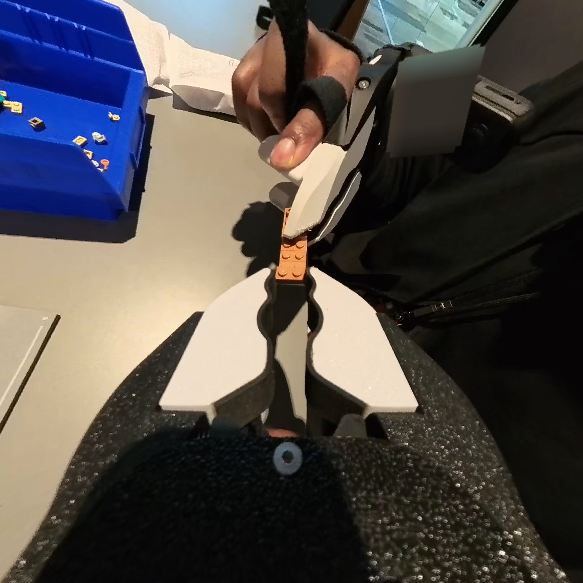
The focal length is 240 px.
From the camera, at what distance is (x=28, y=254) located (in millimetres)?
228

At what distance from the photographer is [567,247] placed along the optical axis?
20.8 cm

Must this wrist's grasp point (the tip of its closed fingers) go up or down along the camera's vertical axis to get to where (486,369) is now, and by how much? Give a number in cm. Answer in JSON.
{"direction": "down", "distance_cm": 8.4}

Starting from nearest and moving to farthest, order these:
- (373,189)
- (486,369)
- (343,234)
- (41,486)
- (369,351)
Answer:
(369,351), (41,486), (486,369), (373,189), (343,234)

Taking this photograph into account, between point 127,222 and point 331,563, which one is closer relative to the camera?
point 331,563

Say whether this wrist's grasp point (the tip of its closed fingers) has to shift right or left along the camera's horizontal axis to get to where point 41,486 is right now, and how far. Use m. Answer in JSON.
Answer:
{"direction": "left", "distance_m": 0.177}

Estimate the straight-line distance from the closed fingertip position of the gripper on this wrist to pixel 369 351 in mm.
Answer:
76

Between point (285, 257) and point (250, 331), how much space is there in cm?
7.0

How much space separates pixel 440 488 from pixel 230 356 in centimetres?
5.8

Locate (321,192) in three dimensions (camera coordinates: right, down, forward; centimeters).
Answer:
(1.7, -5.6, 14.0)

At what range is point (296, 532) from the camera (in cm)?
4.0

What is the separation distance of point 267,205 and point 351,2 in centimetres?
60.4

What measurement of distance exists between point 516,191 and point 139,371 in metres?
0.358

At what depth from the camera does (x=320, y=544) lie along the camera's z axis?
0.128 ft

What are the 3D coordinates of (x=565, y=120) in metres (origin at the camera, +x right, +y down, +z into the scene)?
(0.284, -0.177, 0.254)

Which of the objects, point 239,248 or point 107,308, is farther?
point 239,248

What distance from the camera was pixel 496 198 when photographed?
0.267 meters

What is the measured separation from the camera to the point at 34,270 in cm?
22.5

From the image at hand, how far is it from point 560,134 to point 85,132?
0.530 metres

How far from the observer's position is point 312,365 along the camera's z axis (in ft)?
0.239

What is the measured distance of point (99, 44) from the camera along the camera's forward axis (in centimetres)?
27.4

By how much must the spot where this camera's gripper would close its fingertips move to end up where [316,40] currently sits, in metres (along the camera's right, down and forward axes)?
(0.016, -0.145, 0.009)

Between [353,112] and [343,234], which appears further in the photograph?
[343,234]

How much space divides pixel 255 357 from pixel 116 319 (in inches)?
8.60

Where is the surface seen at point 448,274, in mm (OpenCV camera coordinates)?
(178, -19, 276)

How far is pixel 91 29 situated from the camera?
0.864 feet

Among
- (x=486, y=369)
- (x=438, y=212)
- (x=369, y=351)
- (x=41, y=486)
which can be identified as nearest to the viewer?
(x=369, y=351)
